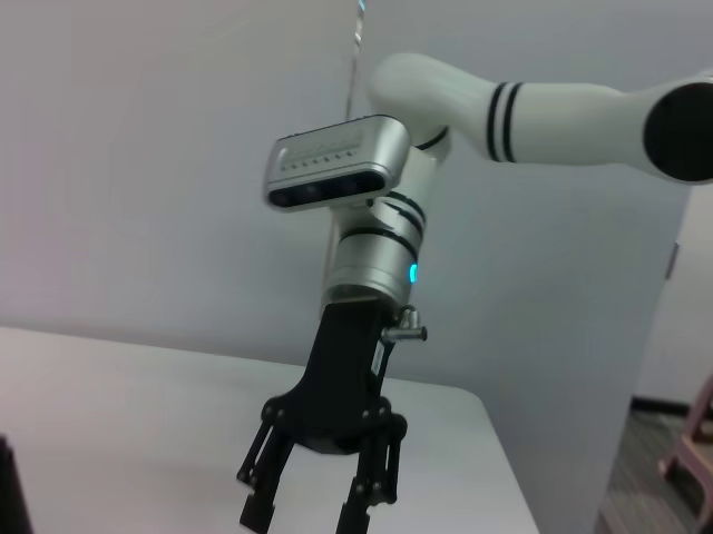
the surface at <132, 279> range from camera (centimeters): 78.7
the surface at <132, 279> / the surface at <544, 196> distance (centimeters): 48.0
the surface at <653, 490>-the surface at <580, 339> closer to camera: surface at <580, 339>
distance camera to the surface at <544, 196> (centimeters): 76.8
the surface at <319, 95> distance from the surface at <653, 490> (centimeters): 137.2
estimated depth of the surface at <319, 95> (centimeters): 73.1
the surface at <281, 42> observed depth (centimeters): 71.1
